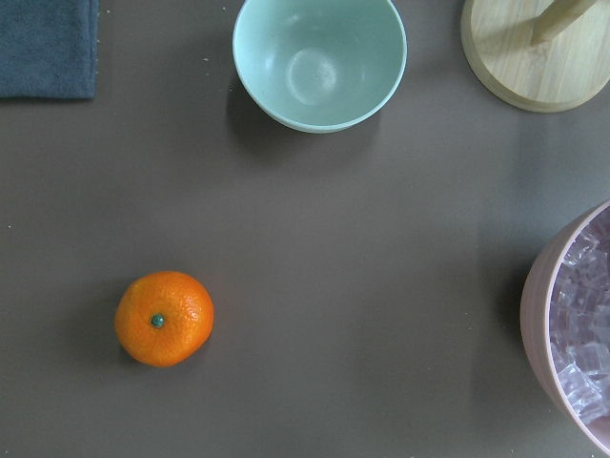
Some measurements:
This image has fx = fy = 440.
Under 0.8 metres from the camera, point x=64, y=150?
yes
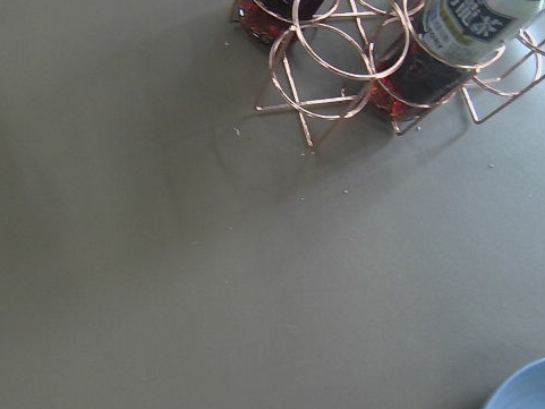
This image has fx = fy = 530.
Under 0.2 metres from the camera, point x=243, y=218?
no
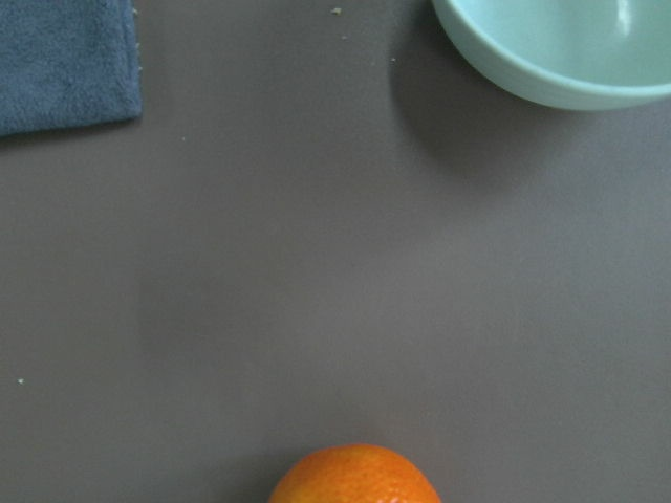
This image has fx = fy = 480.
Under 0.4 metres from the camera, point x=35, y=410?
yes
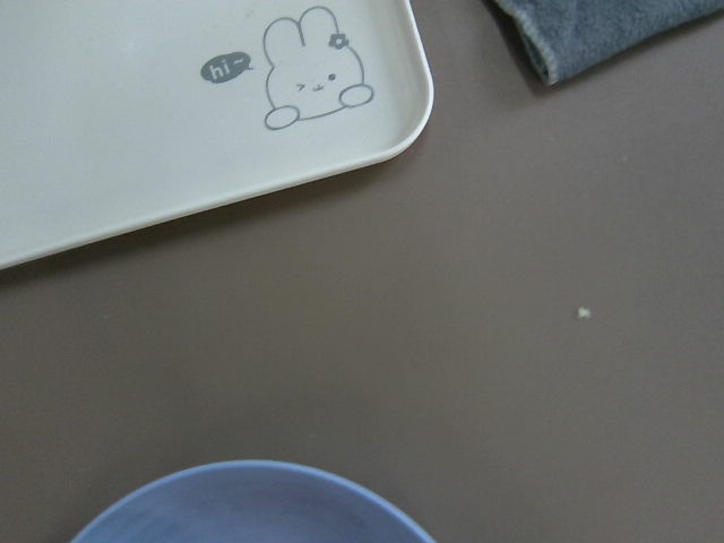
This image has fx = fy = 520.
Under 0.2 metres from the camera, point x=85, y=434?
no
